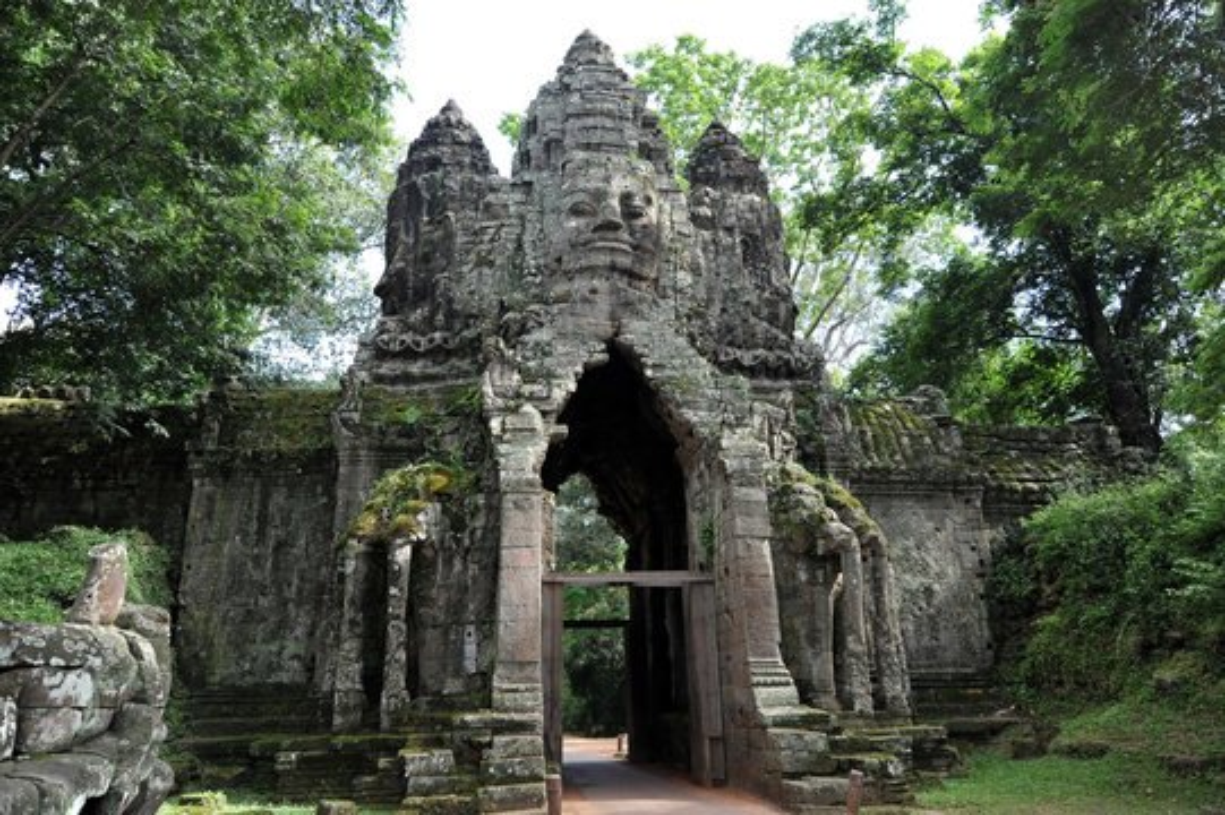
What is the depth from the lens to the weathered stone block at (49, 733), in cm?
426.6
